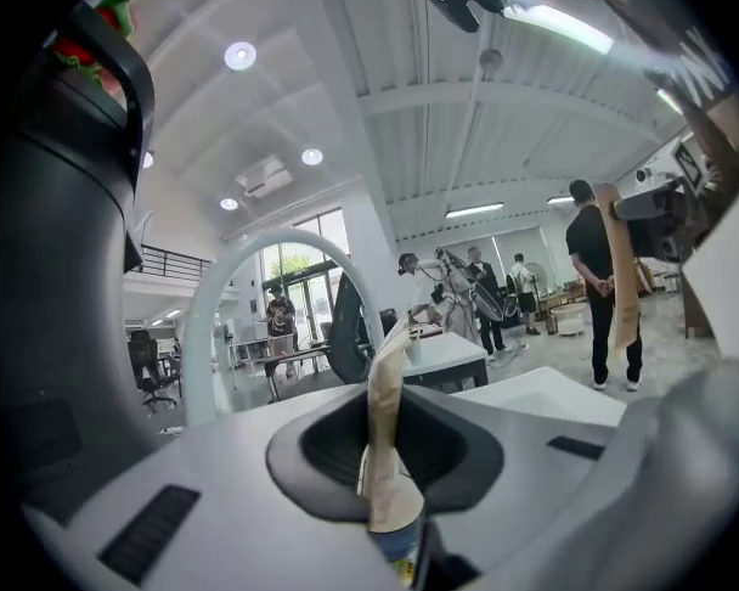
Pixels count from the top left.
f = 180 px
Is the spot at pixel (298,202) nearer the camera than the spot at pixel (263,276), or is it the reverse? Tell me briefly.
The spot at pixel (298,202) is closer to the camera.

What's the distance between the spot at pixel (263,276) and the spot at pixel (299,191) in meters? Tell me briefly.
Roughly 3.08 meters in a straight line.

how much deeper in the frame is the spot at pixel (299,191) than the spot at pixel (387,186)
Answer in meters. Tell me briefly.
Approximately 2.45 meters.

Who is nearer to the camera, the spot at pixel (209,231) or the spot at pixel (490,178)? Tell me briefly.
The spot at pixel (490,178) is nearer the lens.

